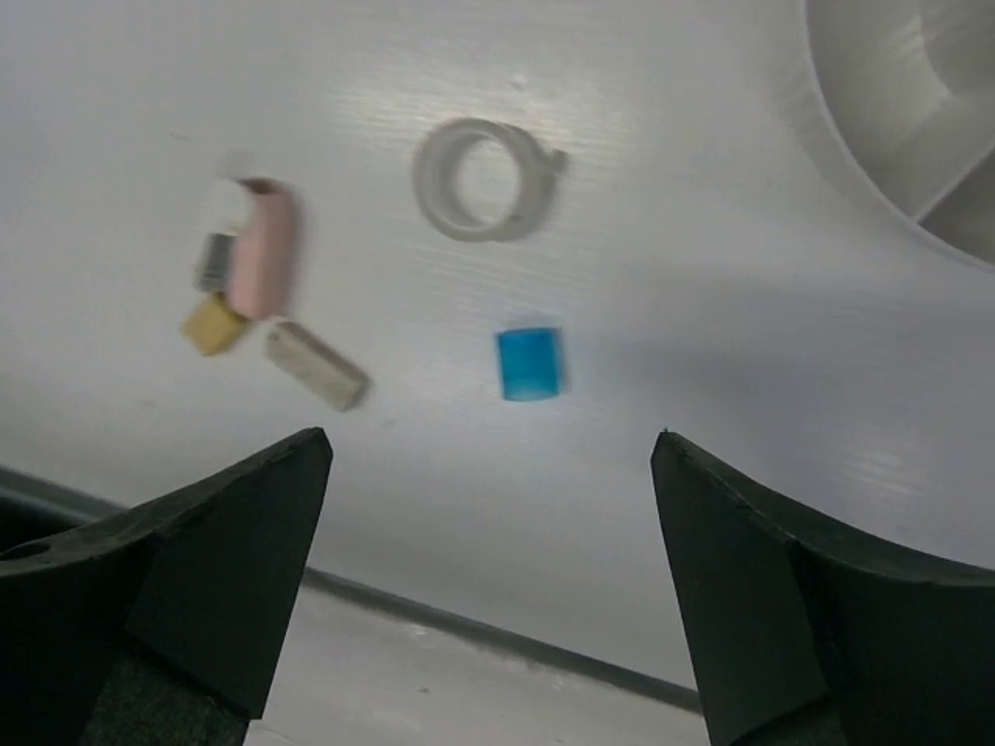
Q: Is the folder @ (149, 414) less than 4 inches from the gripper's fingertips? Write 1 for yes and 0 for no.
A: I can't find the folder in this picture.
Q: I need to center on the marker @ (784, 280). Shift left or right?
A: There isn't a marker in this view.
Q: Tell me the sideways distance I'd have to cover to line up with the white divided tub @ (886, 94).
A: Right 5.3 inches
